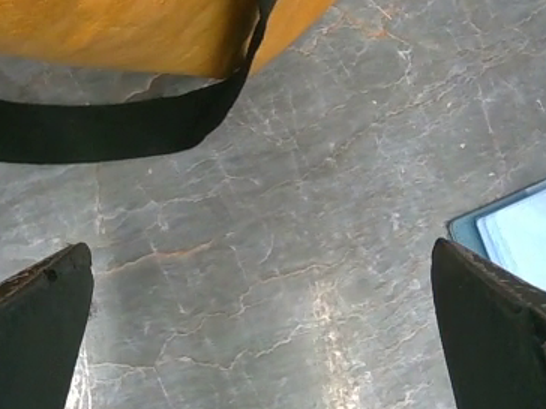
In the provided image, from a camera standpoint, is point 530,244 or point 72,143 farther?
point 530,244

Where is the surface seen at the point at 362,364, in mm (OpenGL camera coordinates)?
(51, -92, -340)

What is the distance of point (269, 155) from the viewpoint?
34.3 cm

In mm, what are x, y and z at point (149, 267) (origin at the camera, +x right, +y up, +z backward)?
(-68, -34, -321)

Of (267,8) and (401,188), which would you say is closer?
(267,8)

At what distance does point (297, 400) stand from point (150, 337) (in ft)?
0.291

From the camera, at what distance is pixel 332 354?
33.7cm

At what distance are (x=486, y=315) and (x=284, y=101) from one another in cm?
25.2

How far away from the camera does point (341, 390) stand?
0.336 metres

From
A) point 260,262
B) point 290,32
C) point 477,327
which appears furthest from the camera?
point 260,262

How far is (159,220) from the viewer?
1.067 feet

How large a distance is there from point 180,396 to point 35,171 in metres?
0.144

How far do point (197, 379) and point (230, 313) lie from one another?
3.9 cm

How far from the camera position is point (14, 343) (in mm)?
104

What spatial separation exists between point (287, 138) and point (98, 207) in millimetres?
114

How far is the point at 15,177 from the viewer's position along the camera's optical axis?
0.312 m

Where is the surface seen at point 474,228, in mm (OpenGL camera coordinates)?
(123, -15, -362)

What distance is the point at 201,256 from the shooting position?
32.8cm

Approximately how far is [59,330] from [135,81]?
229mm

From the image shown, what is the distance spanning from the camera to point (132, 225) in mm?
322

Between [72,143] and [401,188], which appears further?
[401,188]

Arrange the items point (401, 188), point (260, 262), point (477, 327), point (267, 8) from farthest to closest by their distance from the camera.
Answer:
1. point (401, 188)
2. point (260, 262)
3. point (267, 8)
4. point (477, 327)

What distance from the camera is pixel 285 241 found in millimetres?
339
